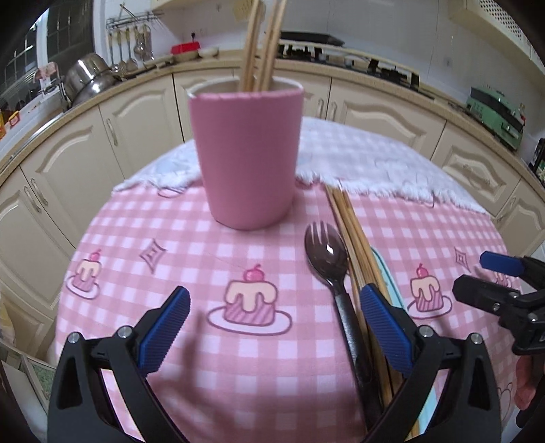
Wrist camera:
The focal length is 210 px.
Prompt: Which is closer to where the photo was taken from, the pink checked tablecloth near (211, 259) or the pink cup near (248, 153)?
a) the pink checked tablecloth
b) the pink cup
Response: b) the pink cup

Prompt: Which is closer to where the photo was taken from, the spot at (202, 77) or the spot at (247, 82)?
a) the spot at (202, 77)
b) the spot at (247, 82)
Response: b) the spot at (247, 82)

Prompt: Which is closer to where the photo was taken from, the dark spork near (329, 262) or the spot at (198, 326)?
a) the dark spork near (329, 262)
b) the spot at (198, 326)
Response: b) the spot at (198, 326)

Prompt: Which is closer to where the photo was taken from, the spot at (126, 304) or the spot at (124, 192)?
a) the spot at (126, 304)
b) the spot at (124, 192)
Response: a) the spot at (126, 304)

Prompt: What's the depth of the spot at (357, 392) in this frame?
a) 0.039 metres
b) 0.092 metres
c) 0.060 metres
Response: b) 0.092 metres

